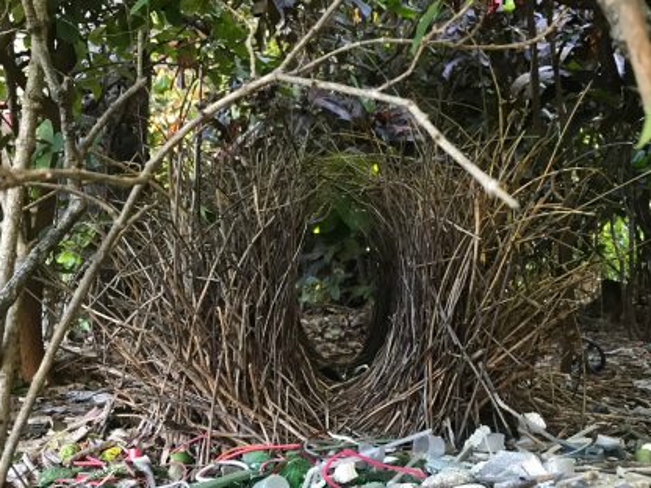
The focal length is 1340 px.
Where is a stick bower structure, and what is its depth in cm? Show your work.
Location: (421, 313)
Opposite edges: (93, 308), (586, 276)
Apparent size = √((586 - 93)² + (308 - 276)²) = 494 px
True size ≈ 37.8 cm
Distance = focal length · true size / apparent size = 1340 · 37.8 / 494 = 102.5 cm
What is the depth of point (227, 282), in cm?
100.9
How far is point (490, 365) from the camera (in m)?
1.01
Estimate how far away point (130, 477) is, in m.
0.95
